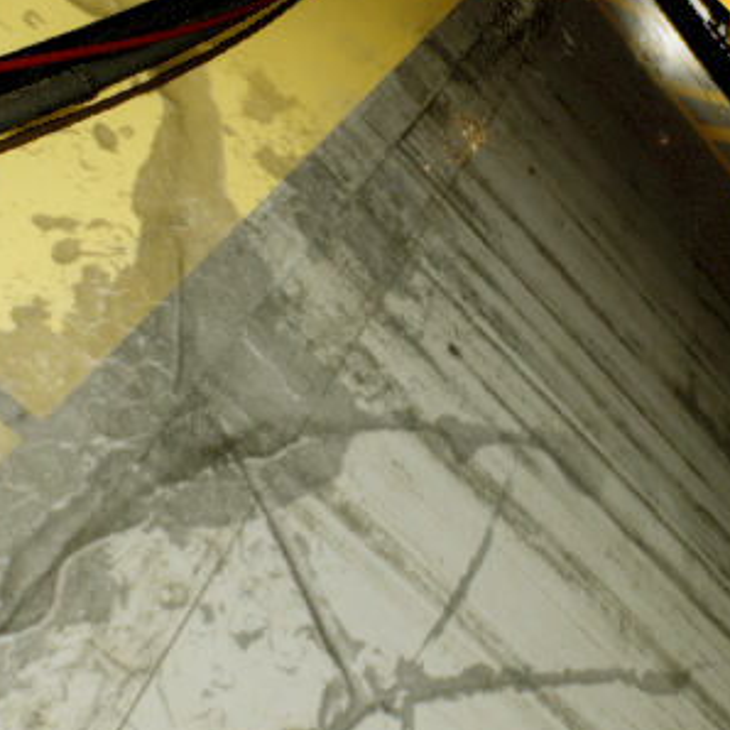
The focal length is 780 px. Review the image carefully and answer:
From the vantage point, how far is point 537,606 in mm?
2412

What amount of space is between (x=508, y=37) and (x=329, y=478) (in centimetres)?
300

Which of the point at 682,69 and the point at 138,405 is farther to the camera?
the point at 682,69

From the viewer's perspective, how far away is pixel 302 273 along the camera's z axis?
2315 mm

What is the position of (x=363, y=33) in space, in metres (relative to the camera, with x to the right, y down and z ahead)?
(0.00, -1.37, 3.08)

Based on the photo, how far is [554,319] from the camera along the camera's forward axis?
10.3 ft

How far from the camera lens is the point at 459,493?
238cm

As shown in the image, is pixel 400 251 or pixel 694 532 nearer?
pixel 400 251

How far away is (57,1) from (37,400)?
1.15 m

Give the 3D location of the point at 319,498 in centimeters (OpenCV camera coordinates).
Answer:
(-10, 32, 205)

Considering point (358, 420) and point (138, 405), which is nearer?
point (138, 405)

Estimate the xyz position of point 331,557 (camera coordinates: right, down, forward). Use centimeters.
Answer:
(-7, 45, 200)

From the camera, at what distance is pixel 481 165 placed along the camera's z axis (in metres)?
3.28

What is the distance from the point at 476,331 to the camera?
2764 mm

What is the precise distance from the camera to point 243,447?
1962mm

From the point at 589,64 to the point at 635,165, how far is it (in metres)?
0.78

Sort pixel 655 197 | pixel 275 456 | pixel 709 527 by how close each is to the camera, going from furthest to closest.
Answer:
1. pixel 655 197
2. pixel 709 527
3. pixel 275 456

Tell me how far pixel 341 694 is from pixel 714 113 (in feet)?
20.4

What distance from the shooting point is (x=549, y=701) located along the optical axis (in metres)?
2.29

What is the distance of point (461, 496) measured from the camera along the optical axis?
93.9 inches

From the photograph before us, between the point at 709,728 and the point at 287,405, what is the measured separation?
6.13ft

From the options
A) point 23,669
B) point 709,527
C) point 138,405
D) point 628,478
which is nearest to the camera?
point 23,669

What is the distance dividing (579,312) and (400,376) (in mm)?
1241
